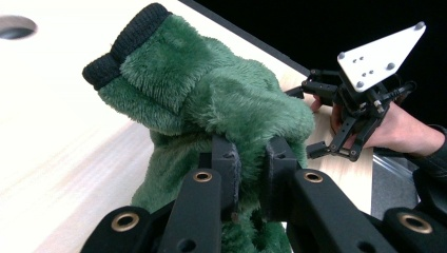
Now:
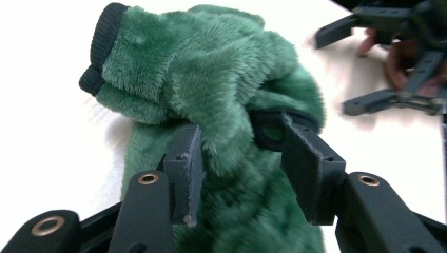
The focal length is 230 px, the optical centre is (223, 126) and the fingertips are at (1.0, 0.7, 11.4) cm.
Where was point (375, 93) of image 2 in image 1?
[316, 144]
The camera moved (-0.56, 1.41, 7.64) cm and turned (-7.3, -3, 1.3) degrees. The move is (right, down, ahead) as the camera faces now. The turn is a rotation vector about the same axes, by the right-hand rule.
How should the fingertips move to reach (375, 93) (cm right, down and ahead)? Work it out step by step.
In image 1: (316, 144)
Lens distortion: small
Corrected for the turn = (316, 144) rotated by (7.3, 3, -1.3) degrees = (330, 112)
Shift in x = 330 − 375 = -45 px
Pixels from centre = 330 − 223 = 107 px
Depth = (focal length × move right − pixels from centre × move ahead) ÷ shift = (230 × (-0.56) − 107 × 7.64) ÷ (-45) = (-128.8 − 817.48) ÷ (-45) = -946.28 ÷ (-45) = 21.0 cm
Right of the camera ≈ 14.1 cm
Down from the camera ≈ -3.1 cm
Offset = (right, down, depth) − fingertips = (14.1, -3.1, 21.0) − (1.0, 0.7, 11.4) = (13.1, -3.8, 9.6) cm
Would the fingertips close on that exact spot? no
